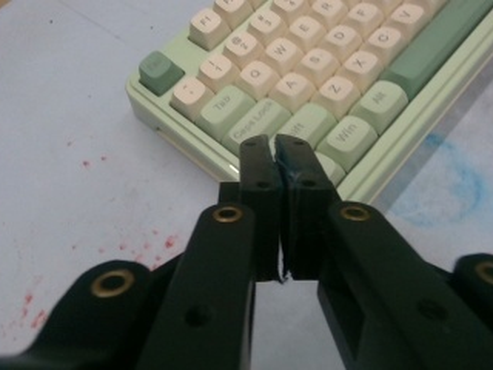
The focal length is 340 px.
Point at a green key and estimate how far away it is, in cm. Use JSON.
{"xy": [421, 59], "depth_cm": 15.3}
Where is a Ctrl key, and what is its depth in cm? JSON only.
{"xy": [159, 73], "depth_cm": 17.3}
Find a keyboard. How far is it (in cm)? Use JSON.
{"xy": [344, 73], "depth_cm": 15.9}
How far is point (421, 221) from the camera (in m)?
0.149
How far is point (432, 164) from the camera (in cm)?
15.9
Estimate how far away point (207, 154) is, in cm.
16.0
